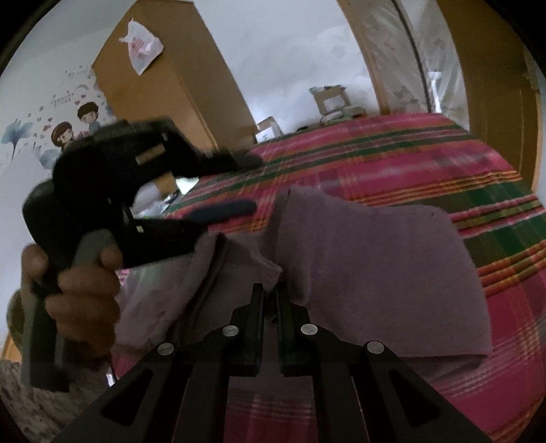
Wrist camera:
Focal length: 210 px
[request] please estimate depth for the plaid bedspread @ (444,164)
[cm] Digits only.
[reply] 23.3
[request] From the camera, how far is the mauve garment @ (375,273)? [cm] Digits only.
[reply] 15.7
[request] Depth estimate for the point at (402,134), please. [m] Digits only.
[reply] 0.362
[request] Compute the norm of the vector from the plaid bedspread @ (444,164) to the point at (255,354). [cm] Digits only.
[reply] 35.5
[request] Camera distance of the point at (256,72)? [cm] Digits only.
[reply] 121.3
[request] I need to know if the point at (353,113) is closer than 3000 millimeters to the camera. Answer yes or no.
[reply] Yes
